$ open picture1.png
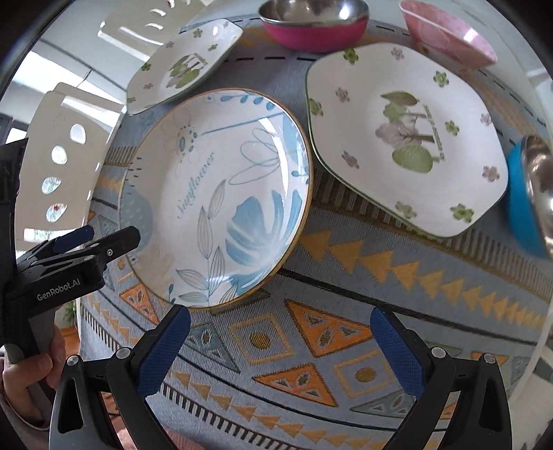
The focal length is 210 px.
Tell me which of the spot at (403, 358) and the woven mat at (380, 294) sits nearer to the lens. spot at (403, 358)
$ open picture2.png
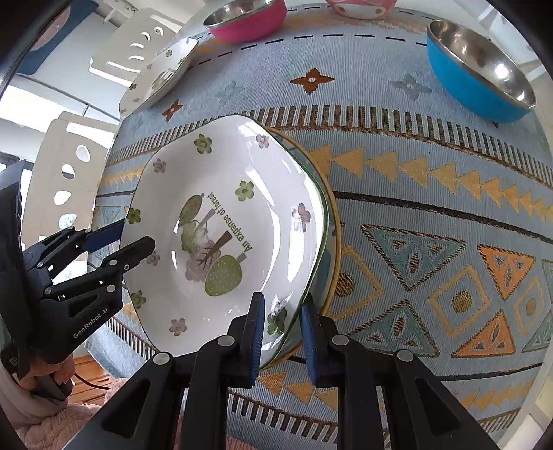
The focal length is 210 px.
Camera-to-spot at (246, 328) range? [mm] 88
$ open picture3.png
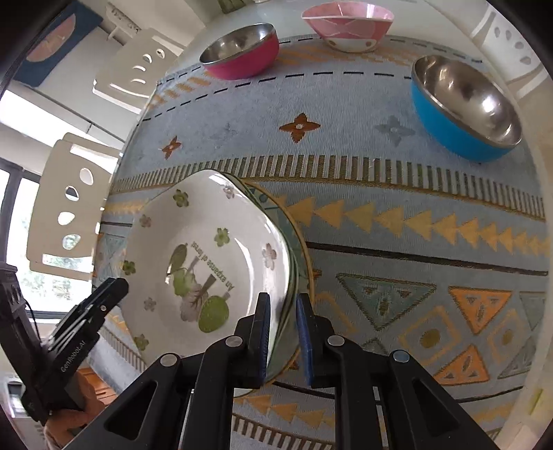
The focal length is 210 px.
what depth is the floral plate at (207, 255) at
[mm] 179
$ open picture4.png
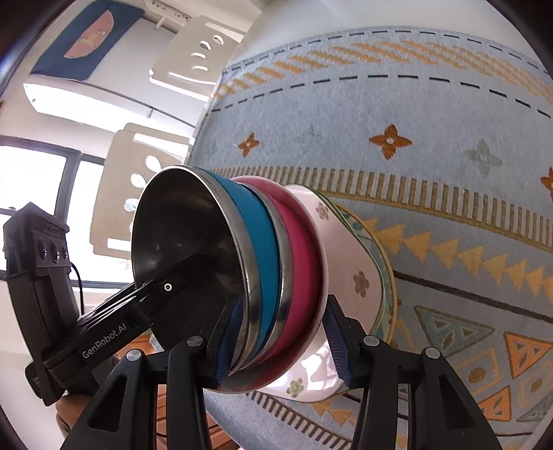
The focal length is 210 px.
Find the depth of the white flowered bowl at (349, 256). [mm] 139
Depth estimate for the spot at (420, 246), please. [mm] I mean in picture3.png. 146
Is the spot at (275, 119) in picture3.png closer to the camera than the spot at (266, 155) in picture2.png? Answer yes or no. No
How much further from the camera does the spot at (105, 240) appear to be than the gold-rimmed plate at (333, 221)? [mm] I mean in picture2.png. 34
